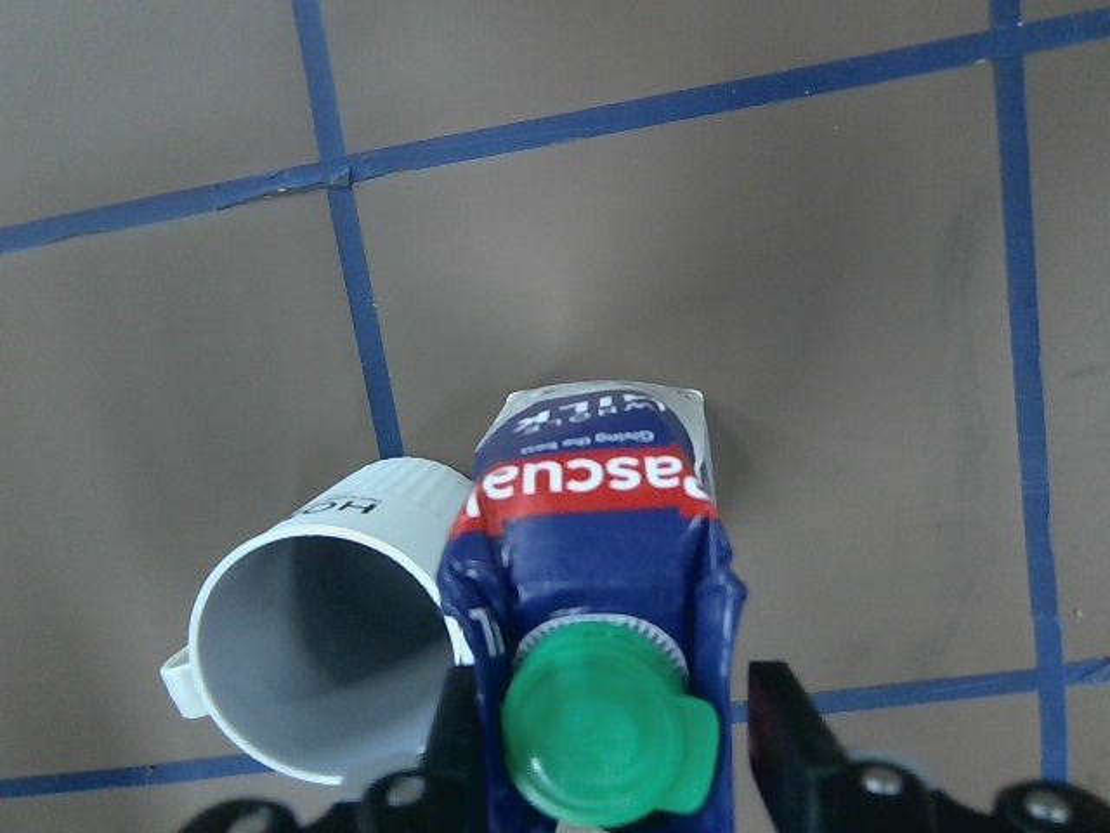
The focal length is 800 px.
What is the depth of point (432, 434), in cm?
32.0
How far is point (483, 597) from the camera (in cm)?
13.3
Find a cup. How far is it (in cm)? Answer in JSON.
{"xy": [321, 649], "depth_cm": 29.6}
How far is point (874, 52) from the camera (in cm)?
27.9
